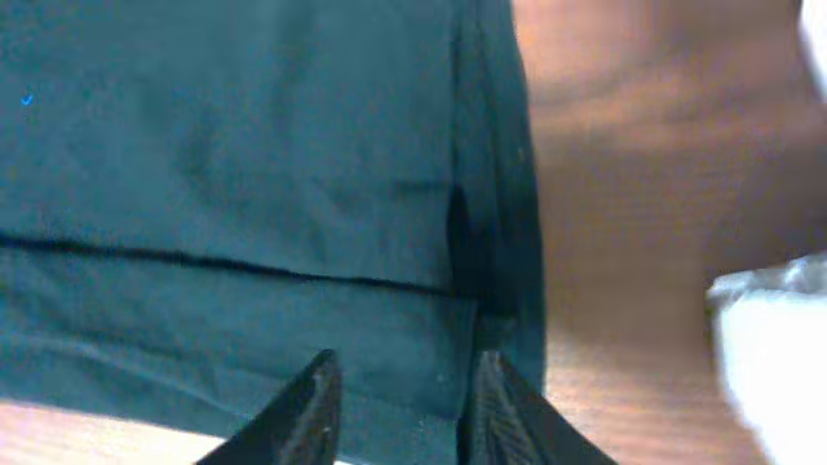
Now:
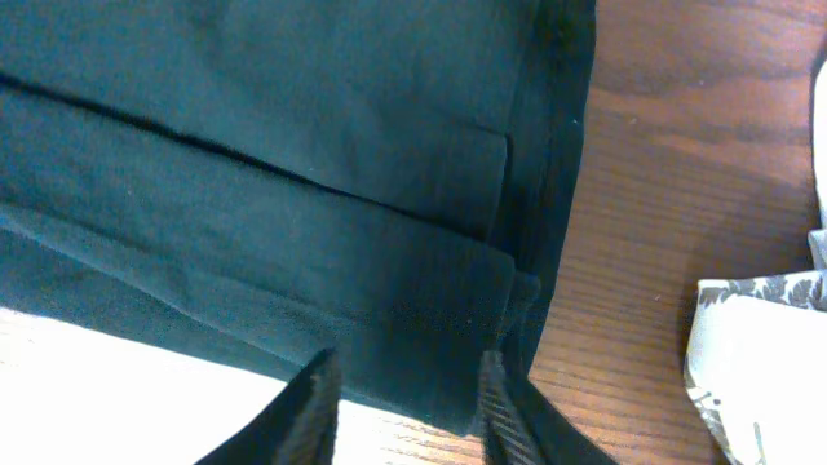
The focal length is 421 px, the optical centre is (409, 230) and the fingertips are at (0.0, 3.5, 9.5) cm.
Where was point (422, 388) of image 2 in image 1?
[408, 450]
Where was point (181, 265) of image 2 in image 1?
[209, 366]
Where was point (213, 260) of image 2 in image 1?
[231, 357]
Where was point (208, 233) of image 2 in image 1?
[224, 334]
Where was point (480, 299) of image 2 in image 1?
[448, 353]
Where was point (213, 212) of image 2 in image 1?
[225, 316]
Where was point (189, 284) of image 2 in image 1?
[217, 381]
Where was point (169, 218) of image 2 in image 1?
[195, 329]
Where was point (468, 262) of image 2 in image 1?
[430, 318]
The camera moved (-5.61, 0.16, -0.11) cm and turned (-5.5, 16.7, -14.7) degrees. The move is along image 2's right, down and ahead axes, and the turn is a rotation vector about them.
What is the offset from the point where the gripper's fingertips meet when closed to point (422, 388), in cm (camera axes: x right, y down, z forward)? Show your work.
Match in image 1: (408, 450)
Lens distortion: small
Without the rotation = (408, 450) rotated by (5.5, -16.7, 14.7) degrees = (233, 390)
Shift in x = 233 - 422 = -189 px
Pixels from centre = 233 - 409 = -176 px
Depth = (focal length * move right - pixels from centre * move ahead) / shift = (421 * (-5.61) - (-176) * (-0.11)) / (-189) = (-2361.81 - 19.36) / (-189) = -2381.17 / (-189) = 12.6 cm
Right of the camera = (x - centre x) * depth / focal length = (422 - 409) * 12.6 / 421 = 0.4 cm
Down from the camera = (y - centre y) * depth / focal length = (388 - 230) * 12.6 / 421 = 4.7 cm
Offset = (right, down, depth) - fingertips = (0.4, 4.7, 12.6) - (0.0, 3.5, 9.5) = (0.4, 1.2, 3.1) cm
Between the fingers? no
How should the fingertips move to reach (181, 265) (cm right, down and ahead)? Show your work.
Match in image 1: (209, 366)
Lens distortion: small
Without the rotation = (209, 366) rotated by (5.5, -16.7, 14.7) degrees = (6, 265)
Shift in x = 6 - 181 = -175 px
Pixels from centre = 6 - 409 = -403 px
Depth = (focal length * move right - pixels from centre * move ahead) / shift = (421 * (-5.61) - (-403) * (-0.11)) / (-175) = (-2361.81 - 44.33) / (-175) = -2406.14 / (-175) = 13.7 cm
Right of the camera = (x - centre x) * depth / focal length = (181 - 409) * 13.7 / 421 = -7.4 cm
Down from the camera = (y - centre y) * depth / focal length = (265 - 230) * 13.7 / 421 = 1.1 cm
Offset = (right, down, depth) - fingertips = (-7.4, 1.1, 13.7) - (0.0, 3.5, 9.5) = (-7.4, -2.4, 4.2) cm
Between the fingers? no
